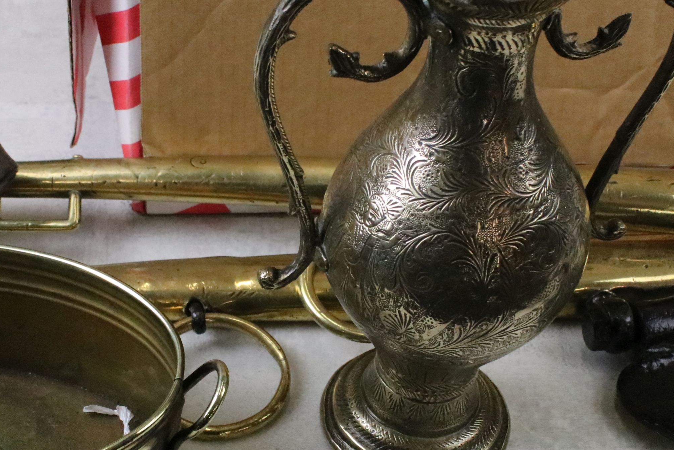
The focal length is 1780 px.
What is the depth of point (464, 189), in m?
0.71
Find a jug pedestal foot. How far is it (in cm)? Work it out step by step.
Pixel: (409, 442)
Edges: (320, 414), (506, 444)
Apparent span = sqrt((506 - 320)^2 + (444 - 414)^2) = 188 px
True span ≈ 8.7 cm
Distance from the camera = focal length * true span / apparent span = 1780 * 8.7 / 188 = 82.4 cm
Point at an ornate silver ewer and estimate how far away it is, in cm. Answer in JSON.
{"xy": [457, 164], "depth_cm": 71.2}
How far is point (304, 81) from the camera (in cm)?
94.3
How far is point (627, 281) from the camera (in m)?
0.89
